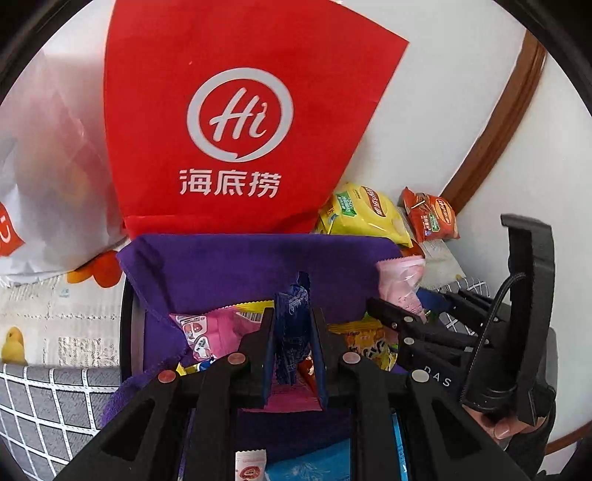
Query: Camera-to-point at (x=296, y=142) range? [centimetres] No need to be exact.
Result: 18cm
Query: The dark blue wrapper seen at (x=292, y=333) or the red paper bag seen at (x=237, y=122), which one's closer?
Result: the dark blue wrapper
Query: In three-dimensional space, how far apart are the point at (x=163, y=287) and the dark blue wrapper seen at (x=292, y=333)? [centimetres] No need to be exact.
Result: 15cm
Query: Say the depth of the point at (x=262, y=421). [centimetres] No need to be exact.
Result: 15cm
